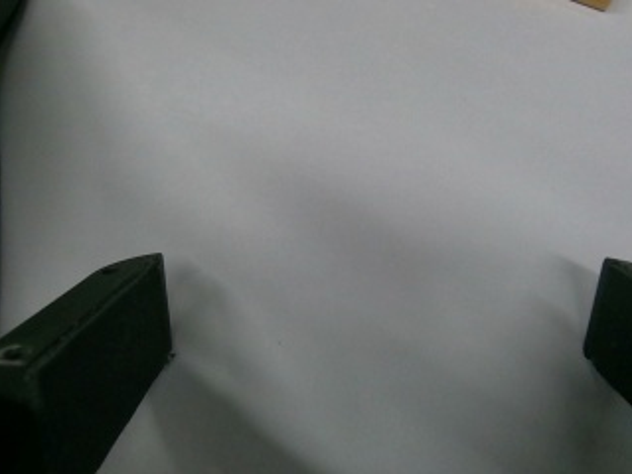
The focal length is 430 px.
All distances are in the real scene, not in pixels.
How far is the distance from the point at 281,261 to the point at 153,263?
0.126ft

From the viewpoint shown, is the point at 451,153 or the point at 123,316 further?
the point at 451,153

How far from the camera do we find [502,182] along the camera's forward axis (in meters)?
0.141

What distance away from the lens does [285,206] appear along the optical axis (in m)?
0.127

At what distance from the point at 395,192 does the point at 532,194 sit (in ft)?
0.155

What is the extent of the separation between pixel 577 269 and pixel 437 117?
0.227ft

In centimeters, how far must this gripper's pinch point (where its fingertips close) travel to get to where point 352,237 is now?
1.1

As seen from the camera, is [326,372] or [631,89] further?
[631,89]

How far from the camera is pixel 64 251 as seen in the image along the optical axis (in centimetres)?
12.3

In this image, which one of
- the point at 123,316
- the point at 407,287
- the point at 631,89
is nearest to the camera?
the point at 123,316

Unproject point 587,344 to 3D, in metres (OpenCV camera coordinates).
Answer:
(0.062, 0.024, 0.094)

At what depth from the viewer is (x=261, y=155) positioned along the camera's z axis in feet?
0.450

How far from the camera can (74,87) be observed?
0.152 m

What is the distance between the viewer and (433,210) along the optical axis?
0.420 feet

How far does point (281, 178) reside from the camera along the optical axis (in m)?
0.132

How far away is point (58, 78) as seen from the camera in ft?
0.509

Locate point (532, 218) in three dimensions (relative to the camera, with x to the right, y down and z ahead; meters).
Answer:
(0.064, -0.006, 0.123)

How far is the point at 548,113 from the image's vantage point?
5.92 inches

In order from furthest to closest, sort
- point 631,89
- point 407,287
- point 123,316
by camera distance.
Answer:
point 631,89 → point 407,287 → point 123,316

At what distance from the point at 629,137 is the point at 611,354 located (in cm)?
9.8

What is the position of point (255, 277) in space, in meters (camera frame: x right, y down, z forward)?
(-0.016, 0.011, 0.115)

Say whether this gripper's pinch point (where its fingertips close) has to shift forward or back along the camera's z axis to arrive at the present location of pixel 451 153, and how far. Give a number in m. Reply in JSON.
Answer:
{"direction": "forward", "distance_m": 0.034}

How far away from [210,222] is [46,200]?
5.3 centimetres

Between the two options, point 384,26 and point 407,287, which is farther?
point 384,26

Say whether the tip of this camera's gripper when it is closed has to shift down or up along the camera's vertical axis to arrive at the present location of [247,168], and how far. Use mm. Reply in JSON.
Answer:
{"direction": "up", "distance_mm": 28}

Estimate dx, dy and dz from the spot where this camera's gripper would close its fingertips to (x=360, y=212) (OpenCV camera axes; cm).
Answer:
(0.0, -1.4, 1.3)

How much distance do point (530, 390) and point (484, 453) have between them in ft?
0.072
